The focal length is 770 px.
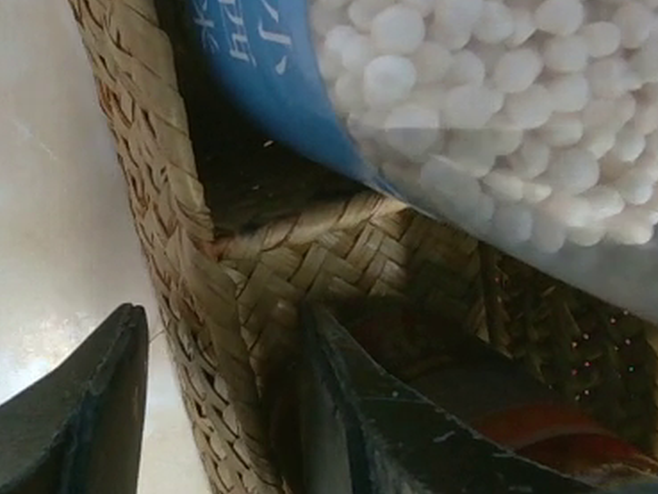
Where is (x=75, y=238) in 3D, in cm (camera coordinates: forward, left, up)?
(16.6, 5.6, 0.2)

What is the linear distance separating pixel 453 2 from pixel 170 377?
0.405ft

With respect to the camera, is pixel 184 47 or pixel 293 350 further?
pixel 293 350

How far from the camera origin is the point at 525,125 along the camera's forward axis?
94 mm

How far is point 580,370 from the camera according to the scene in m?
0.201

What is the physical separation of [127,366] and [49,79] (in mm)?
73

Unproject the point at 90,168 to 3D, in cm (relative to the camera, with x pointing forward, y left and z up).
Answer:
(16.2, 5.2, 1.7)

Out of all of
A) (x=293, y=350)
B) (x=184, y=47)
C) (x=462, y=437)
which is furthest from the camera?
(x=293, y=350)

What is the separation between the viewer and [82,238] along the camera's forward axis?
0.166 meters

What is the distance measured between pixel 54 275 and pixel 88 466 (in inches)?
3.78

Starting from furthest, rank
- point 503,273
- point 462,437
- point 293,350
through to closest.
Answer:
point 503,273 > point 293,350 > point 462,437

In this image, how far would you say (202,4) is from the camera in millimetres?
132

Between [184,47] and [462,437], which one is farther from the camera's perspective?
[184,47]

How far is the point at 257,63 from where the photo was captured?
0.122 metres

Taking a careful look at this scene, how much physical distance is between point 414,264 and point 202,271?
76 millimetres

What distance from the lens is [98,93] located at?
15.5 cm

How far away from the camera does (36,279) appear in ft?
0.540

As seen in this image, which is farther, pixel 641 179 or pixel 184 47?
pixel 184 47

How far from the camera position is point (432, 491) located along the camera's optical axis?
66mm

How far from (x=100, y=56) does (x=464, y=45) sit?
0.079 metres

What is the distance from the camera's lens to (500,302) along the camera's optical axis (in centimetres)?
20.8

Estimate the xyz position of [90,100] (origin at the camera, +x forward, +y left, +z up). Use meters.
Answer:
(0.158, 0.051, 0.031)

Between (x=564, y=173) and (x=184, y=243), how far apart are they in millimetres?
67
